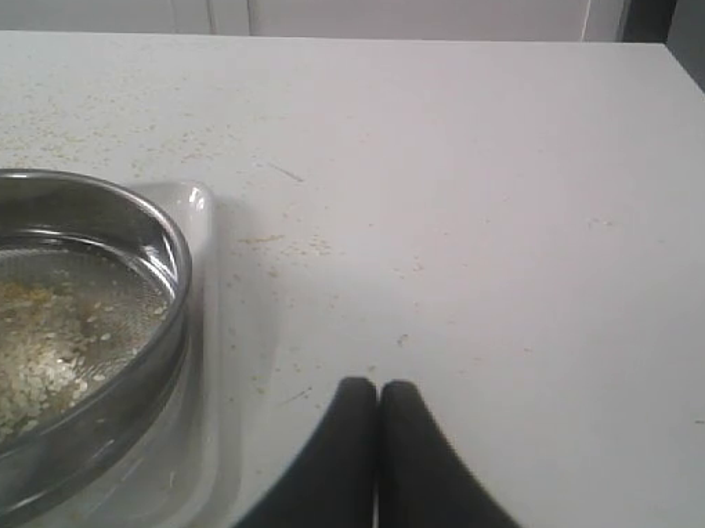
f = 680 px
(1) Give me the depth of the spot at pixel (502,354).
A. 18.0 cm
B. 9.2 cm
C. 4.7 cm
D. 35.2 cm
Solution: D. 35.2 cm
(2) Determine the distance from the spot at pixel (303,183) to the spot at pixel (646,79).
A. 18.2 cm
B. 67.5 cm
C. 35.1 cm
D. 9.5 cm
Solution: C. 35.1 cm
(3) Between the tray at (208,404) and the spot at pixel (618,20), what's the distance?
A. 85.4 cm
B. 240.6 cm
C. 143.3 cm
D. 50.8 cm
Solution: A. 85.4 cm
(4) In this picture, how far from the camera is the spot at pixel (257,217)?
A. 88.7 cm
B. 173.3 cm
C. 338.7 cm
D. 45.4 cm
Solution: D. 45.4 cm
(5) Which is farther from the spot the photo was taken from, the tray at (208,404) or the spot at pixel (646,79)?
A. the tray at (208,404)
B. the spot at pixel (646,79)
Solution: B. the spot at pixel (646,79)
